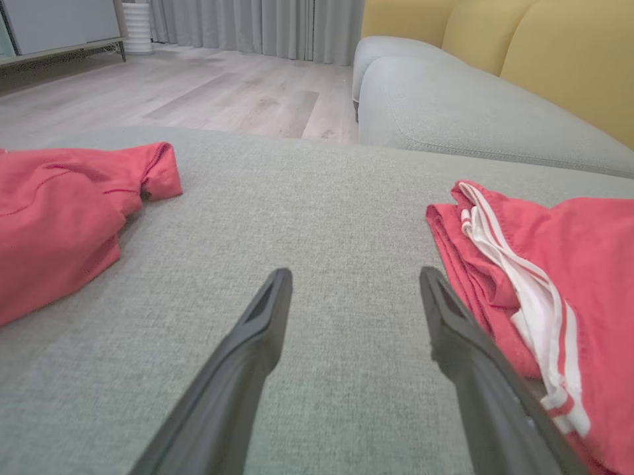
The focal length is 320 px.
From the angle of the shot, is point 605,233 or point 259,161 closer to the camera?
point 605,233

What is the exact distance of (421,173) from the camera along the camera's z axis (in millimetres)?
315

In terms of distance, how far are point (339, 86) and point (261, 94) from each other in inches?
27.07

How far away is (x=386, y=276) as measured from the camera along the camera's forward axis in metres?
0.191

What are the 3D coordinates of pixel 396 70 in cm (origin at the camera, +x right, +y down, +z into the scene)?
(25.5, -53.6, 102.6)

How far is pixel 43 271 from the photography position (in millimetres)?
161

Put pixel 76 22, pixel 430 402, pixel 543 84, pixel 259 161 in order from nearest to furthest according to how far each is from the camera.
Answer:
pixel 430 402, pixel 259 161, pixel 543 84, pixel 76 22

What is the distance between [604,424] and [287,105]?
1.987 m

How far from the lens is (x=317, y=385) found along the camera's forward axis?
140 millimetres

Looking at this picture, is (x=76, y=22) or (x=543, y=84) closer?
(x=543, y=84)

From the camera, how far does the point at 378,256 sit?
205 mm

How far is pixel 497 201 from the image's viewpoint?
213 millimetres

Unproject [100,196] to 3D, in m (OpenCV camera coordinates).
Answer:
(-0.121, -0.023, 0.193)

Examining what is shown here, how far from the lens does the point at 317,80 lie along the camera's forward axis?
252.3cm

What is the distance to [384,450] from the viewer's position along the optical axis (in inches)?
4.74

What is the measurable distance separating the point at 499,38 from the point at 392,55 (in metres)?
0.515

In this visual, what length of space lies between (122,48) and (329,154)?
9.490ft

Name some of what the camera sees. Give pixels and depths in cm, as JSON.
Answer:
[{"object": "red garment", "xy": [625, 304], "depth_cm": 14.6}]
